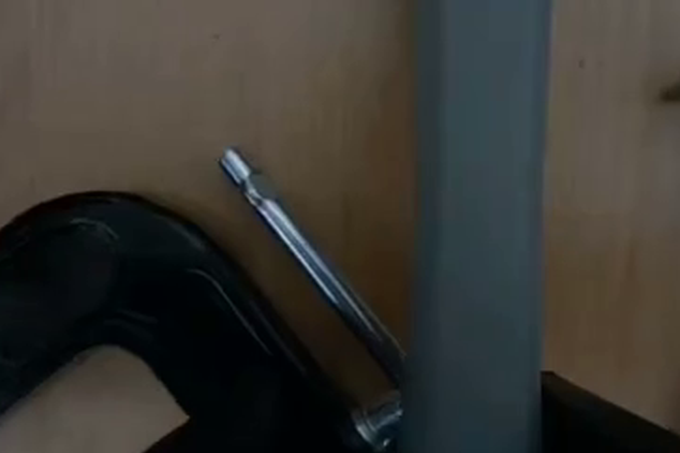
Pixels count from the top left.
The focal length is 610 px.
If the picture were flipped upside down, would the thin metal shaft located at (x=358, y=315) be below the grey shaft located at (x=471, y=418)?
Yes
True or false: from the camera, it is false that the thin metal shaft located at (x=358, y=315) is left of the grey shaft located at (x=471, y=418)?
False
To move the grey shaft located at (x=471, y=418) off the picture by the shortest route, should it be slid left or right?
Right
